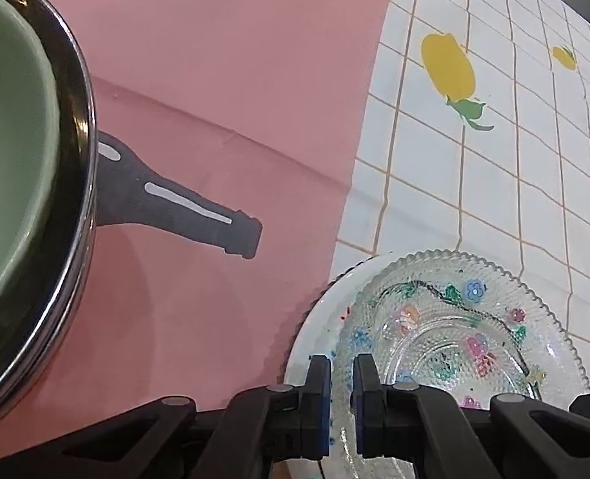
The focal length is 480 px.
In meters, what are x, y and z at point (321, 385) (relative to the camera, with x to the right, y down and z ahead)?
(0.006, 0.036, 0.114)

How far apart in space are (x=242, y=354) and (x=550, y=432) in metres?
0.13

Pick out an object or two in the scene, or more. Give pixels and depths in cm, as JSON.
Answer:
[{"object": "lemon-print checked tablecloth", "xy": [570, 158], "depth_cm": 33.2}, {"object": "pink restaurant-print mat", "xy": [216, 35], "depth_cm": 23.4}]

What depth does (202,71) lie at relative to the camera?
22.3 centimetres

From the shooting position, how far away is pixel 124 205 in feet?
0.62

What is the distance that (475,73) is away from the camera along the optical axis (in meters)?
0.31

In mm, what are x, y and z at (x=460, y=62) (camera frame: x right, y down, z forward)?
(115, -127, 311)

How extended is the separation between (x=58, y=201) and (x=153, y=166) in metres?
0.11

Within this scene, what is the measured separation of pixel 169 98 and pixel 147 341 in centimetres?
11.0

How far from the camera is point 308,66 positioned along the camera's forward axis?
0.25 meters

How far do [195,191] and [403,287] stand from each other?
96 millimetres

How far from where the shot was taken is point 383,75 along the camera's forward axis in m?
0.27

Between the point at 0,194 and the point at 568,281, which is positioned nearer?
the point at 0,194

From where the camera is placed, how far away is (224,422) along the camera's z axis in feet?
0.28

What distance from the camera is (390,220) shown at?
23.7cm

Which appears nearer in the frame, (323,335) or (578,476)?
(578,476)

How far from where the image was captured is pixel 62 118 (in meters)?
0.09

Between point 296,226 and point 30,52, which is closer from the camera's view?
point 30,52
